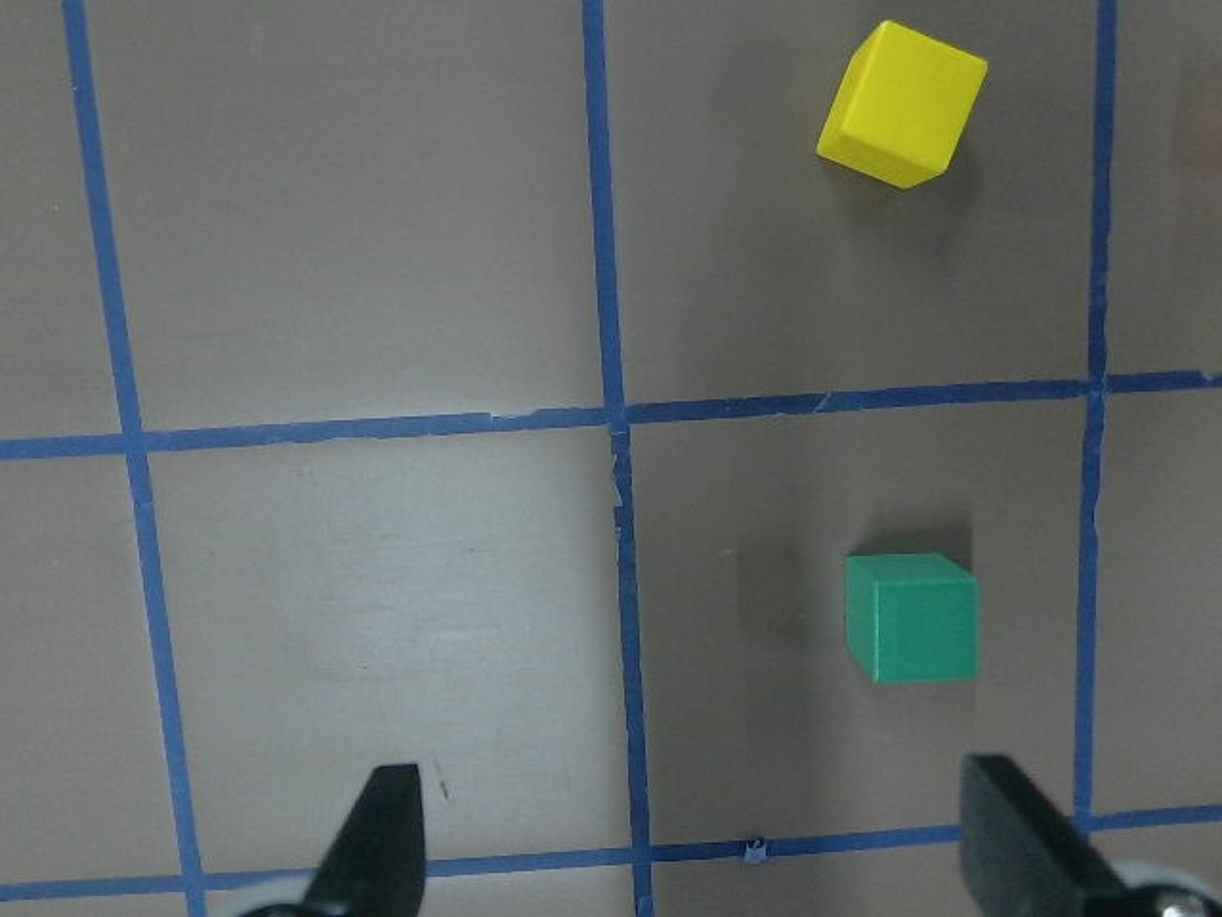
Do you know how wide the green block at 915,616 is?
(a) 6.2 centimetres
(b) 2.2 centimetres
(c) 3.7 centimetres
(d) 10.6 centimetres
(a)
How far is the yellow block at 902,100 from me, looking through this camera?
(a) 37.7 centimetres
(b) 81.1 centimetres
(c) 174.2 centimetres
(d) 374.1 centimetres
(a)
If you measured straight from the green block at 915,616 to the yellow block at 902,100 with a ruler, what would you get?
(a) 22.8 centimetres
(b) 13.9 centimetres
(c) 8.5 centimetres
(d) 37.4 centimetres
(a)
